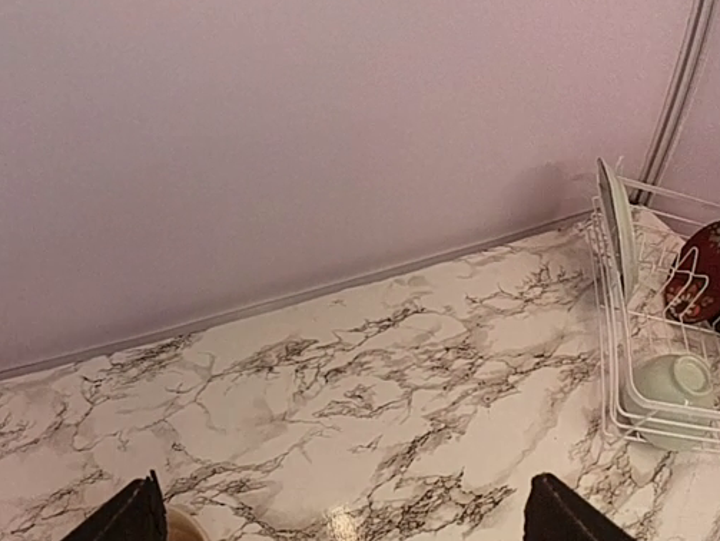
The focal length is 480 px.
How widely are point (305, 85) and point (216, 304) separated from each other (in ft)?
0.95

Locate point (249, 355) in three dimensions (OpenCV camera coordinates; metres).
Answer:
(-0.126, 0.098, 0.542)

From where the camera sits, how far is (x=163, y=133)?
1.389 feet

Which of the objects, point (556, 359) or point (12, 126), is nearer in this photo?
point (12, 126)

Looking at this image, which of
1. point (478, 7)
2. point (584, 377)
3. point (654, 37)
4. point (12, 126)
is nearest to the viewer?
point (12, 126)

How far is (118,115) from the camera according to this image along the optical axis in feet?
1.28

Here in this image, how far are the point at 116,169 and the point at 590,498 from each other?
1.890ft

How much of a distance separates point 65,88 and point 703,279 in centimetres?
77.0

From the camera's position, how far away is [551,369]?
538 mm

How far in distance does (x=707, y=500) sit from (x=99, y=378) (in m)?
0.71

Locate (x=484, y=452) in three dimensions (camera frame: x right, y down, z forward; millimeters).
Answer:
(128, 186, 460)

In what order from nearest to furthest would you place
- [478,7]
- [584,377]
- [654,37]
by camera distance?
[478,7]
[584,377]
[654,37]

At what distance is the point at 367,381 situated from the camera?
52.4 cm

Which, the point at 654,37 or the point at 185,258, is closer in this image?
the point at 185,258

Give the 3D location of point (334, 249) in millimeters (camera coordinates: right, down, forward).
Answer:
(-33, -26, 609)

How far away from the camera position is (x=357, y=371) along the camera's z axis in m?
0.53

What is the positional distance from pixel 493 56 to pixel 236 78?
11.67 inches

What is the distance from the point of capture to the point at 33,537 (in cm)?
35.3

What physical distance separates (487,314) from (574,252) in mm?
210

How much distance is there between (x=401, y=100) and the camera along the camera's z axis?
0.51m

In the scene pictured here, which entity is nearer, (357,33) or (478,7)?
(357,33)

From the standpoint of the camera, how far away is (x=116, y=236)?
1.538ft

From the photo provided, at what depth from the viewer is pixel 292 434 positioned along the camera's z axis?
472 mm
